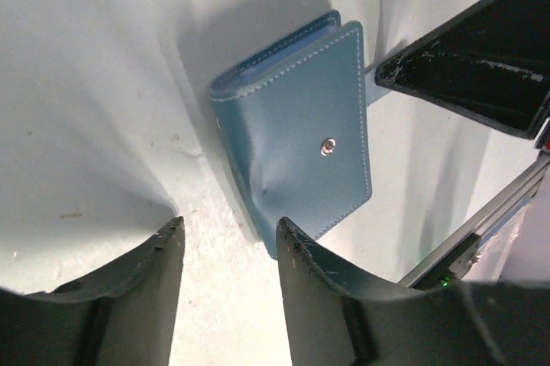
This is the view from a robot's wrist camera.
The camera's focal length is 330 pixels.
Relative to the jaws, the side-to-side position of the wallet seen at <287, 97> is 25 millimetres to the right.
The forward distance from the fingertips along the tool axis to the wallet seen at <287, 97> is 34 millimetres.
